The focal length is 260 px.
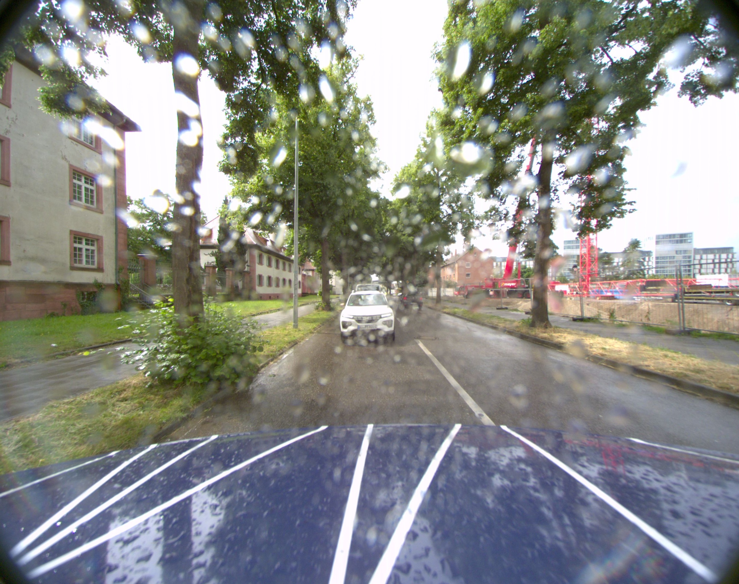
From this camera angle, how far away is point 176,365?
362 centimetres

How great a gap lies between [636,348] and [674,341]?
226 cm

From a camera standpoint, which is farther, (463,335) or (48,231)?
(48,231)

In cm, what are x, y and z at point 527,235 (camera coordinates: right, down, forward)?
(628, -240, 1045)

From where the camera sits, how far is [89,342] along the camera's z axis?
664 centimetres

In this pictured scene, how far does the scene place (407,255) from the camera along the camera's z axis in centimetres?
3683

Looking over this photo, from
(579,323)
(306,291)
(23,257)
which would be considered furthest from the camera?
(306,291)

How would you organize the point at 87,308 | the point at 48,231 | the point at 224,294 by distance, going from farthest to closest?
the point at 224,294
the point at 87,308
the point at 48,231

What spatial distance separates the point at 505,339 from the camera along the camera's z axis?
8.55 metres

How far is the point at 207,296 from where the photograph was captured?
77.6 feet

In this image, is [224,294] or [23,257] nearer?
[23,257]

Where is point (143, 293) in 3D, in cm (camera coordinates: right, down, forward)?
(-1529, -9, 1745)

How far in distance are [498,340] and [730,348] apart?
16.6 feet

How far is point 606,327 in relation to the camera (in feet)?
31.3

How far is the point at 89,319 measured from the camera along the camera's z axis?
1138cm

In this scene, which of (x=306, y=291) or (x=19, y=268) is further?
(x=306, y=291)

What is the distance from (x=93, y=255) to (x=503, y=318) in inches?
895

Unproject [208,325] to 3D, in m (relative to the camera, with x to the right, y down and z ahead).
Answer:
(-2.67, 0.50, 4.27)

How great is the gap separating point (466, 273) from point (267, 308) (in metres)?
59.4

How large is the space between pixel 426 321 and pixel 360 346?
659 centimetres

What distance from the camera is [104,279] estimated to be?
48.2 feet

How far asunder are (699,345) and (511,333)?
4220 millimetres

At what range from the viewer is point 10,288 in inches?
428
